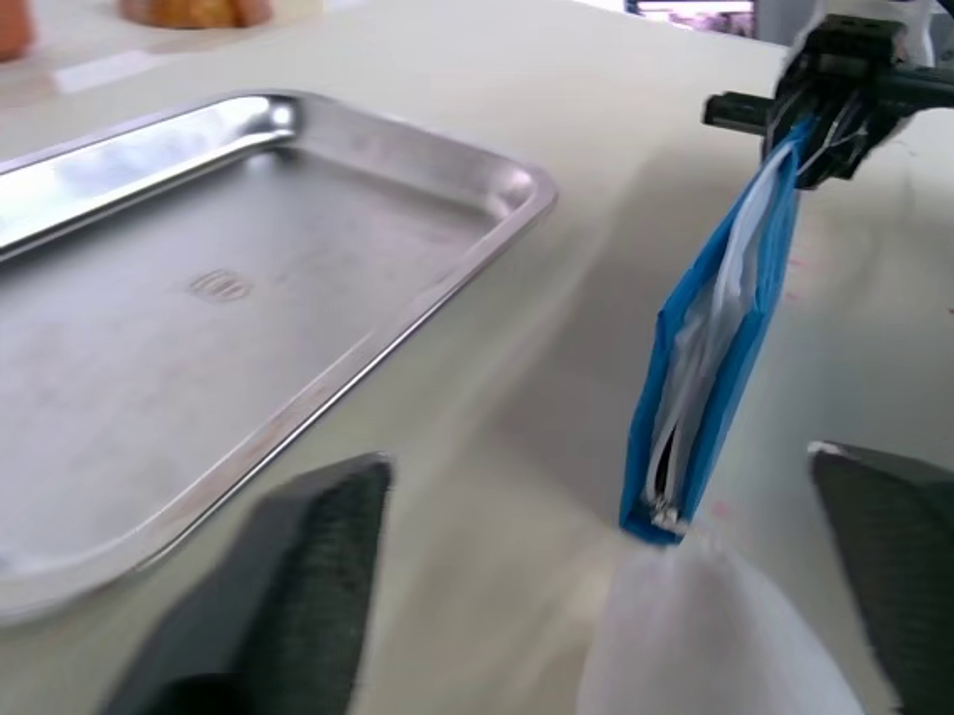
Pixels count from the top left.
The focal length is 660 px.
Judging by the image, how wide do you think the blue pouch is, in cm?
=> Somewhere near 2.9 cm.
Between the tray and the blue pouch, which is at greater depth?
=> It would be the tray.
